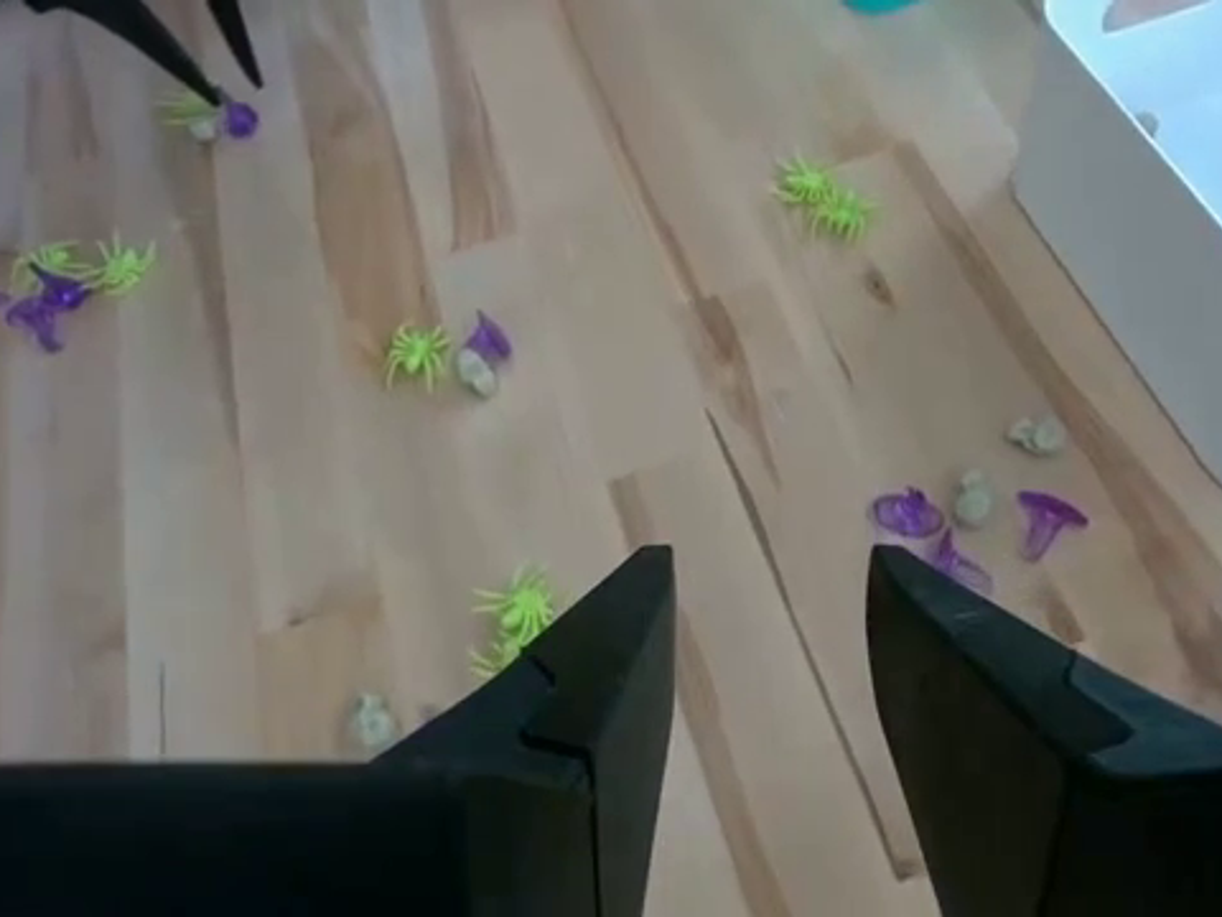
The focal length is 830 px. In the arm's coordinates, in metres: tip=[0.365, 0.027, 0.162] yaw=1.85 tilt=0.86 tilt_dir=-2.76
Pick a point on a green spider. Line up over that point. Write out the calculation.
Green spider: at (515, 607)
Going straight down, the gripper lands at: (806, 766)
Gap right in the picture: about -0.095 m
Gap up in the picture: about 0.050 m
Picture right, in the arm's axes = (cos(yaw), sin(yaw)) = (cos(1.85), sin(1.85)) = (-0.276, 0.961)
Picture up, in the arm's axes = (-sin(yaw), cos(yaw)) = (-0.961, -0.276)
Move = gap right * picture right + gap up * picture up = -0.095 * (-0.276, 0.961) + 0.050 * (-0.961, -0.276) = (-0.022, -0.105) m
New position = tip + move = (0.365, 0.027) + (-0.022, -0.105) = (0.343, -0.078) m
Distance to move = sqrt((-0.022)^2 + (-0.105)^2) = 0.107 m
Lined up already (within 0.02 m)? 0.107 >= 0.02, so no
